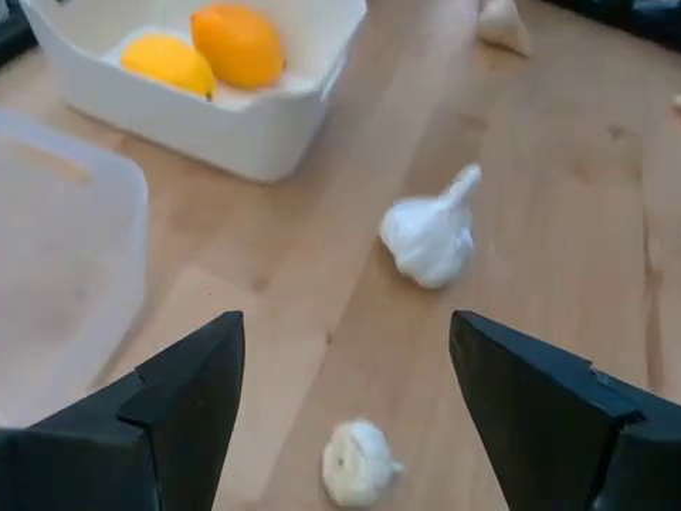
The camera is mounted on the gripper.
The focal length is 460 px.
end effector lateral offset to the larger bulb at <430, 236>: Right: 0.06 m.
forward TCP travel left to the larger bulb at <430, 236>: 0.16 m.
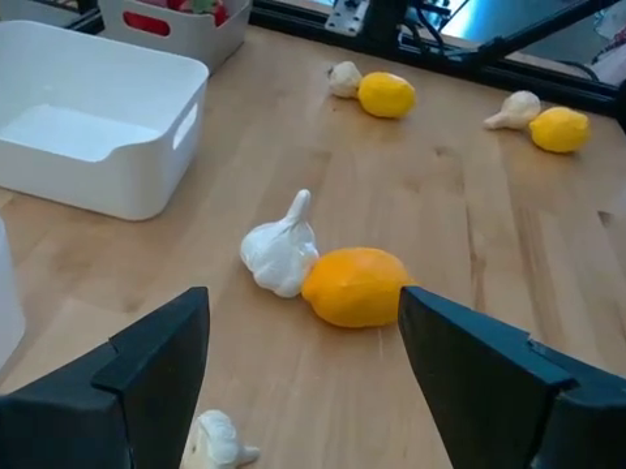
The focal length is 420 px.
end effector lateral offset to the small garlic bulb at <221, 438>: Left: 0.03 m.
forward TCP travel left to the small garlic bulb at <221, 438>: 0.07 m.
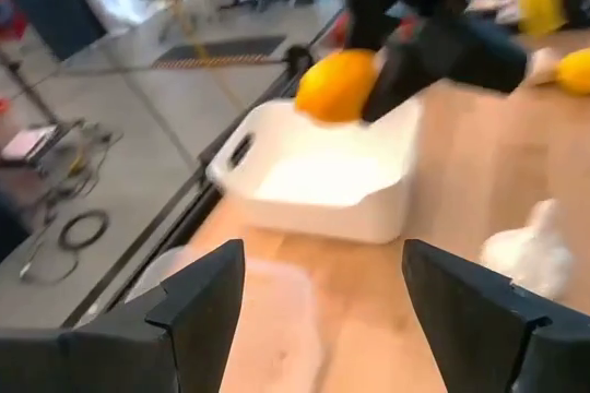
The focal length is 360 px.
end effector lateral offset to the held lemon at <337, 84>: Right: 0.02 m.
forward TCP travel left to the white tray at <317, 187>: 0.30 m.
